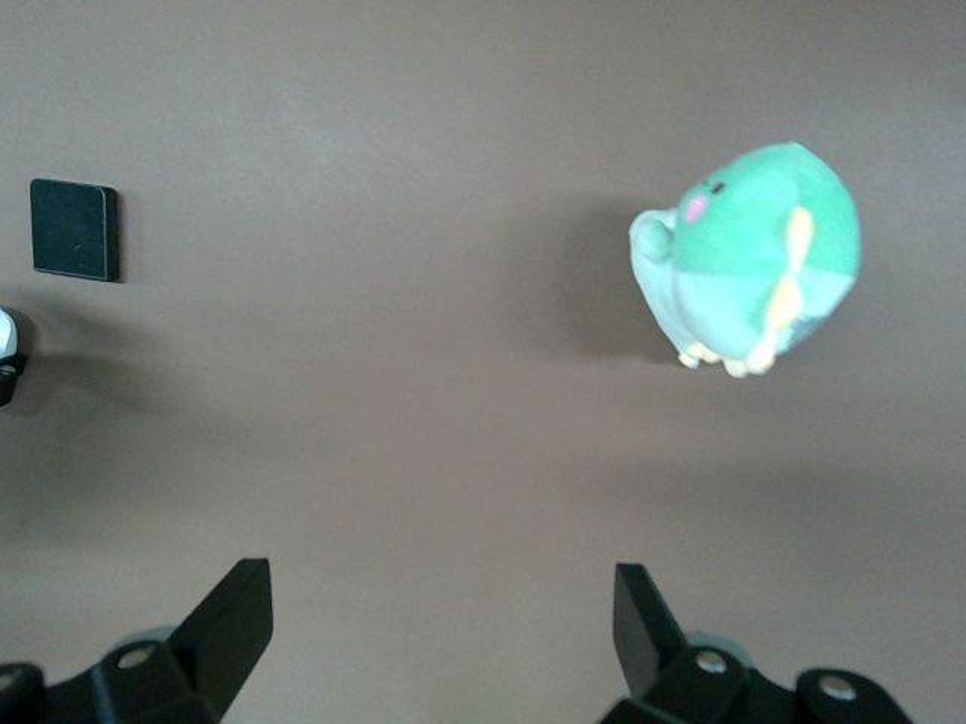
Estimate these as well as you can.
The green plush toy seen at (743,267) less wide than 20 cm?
yes
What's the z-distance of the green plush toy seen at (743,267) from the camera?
32.6 cm or so.
